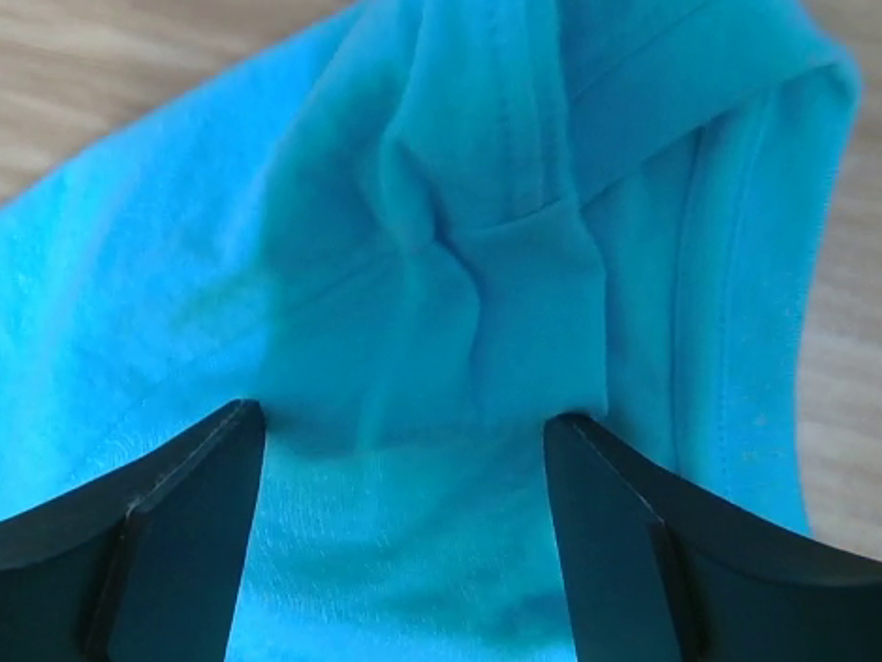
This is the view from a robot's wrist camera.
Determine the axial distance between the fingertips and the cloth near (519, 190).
about 0.9 inches
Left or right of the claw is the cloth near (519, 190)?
right
